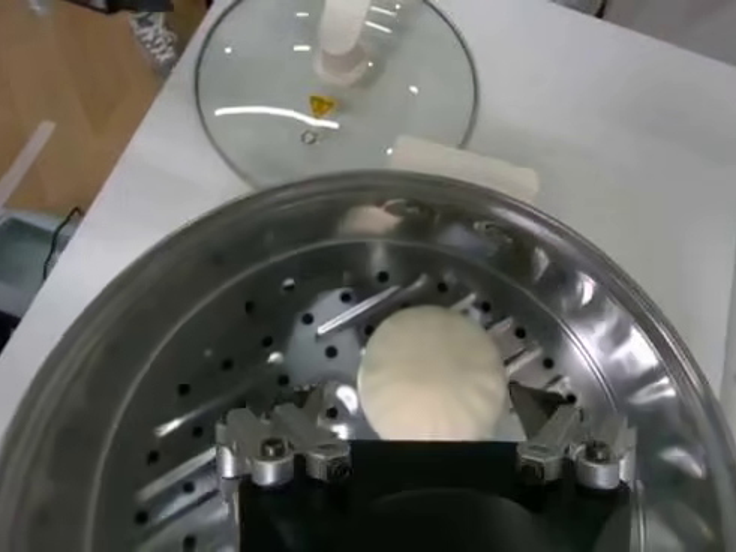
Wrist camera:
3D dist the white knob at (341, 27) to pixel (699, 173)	0.39 meters
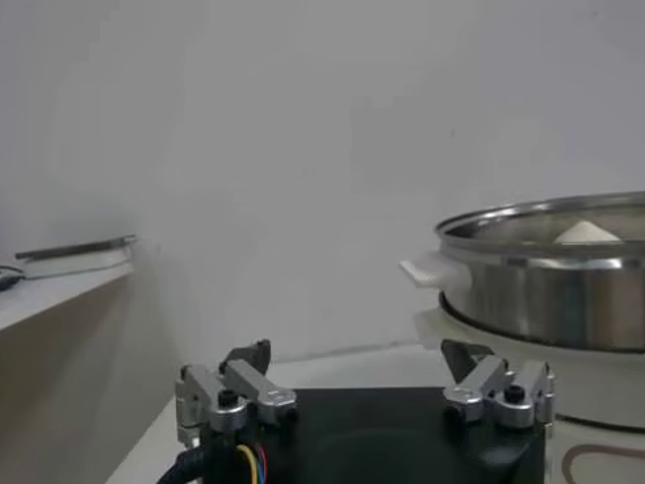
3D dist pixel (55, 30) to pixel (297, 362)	0.65 meters
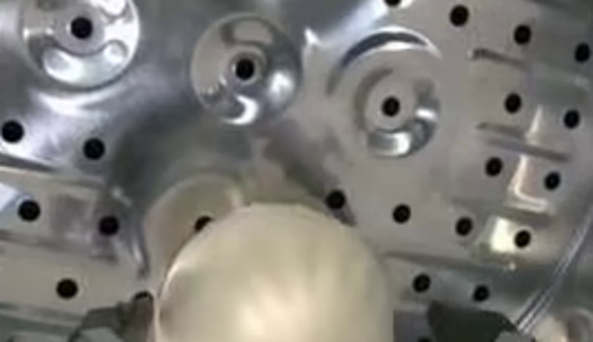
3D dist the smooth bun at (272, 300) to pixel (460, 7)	0.11 meters
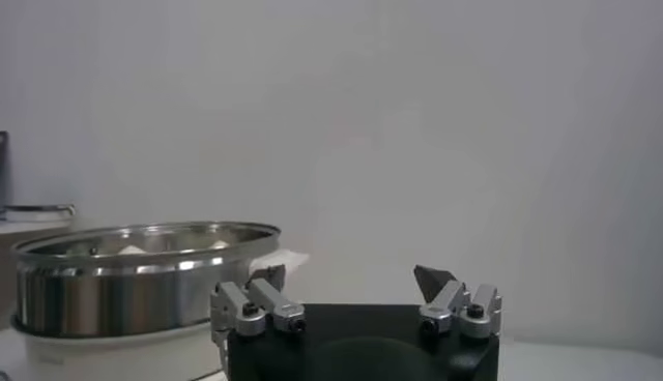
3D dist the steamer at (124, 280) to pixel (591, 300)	0.64 meters
